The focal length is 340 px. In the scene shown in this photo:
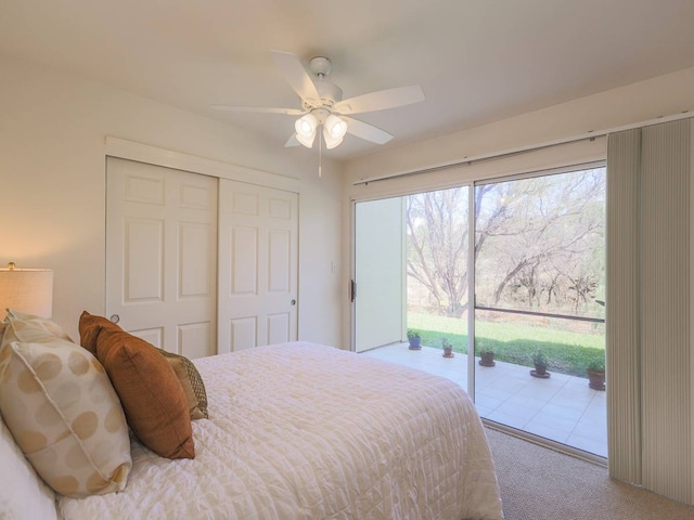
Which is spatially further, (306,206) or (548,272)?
(306,206)

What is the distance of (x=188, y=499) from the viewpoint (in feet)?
2.93

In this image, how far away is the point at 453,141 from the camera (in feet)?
10.2

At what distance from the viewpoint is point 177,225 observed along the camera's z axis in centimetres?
276

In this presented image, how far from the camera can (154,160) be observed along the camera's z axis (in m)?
2.58

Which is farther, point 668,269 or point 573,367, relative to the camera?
point 573,367

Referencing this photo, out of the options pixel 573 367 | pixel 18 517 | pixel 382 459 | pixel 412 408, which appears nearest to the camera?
pixel 18 517

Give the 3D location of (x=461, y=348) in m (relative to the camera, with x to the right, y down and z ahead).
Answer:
(1.32, 1.02, 3.91)

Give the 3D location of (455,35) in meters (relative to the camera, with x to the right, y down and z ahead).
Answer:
(0.57, -1.17, 1.77)

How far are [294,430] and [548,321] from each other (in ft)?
7.62

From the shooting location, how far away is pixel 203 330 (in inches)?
115

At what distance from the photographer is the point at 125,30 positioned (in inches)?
69.5

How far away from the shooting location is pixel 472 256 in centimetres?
307

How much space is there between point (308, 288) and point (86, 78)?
8.15 ft

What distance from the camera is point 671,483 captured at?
195cm

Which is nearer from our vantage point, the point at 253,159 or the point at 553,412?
the point at 553,412

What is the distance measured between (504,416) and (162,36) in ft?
11.8

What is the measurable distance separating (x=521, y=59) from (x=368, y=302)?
3.15m

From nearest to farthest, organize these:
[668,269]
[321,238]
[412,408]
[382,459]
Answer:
[382,459] → [412,408] → [668,269] → [321,238]

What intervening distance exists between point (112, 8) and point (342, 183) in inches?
107

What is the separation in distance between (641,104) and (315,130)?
6.92ft

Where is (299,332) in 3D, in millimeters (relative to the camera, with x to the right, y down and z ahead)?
(-500, 765, 3598)

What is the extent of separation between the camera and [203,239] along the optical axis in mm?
2922
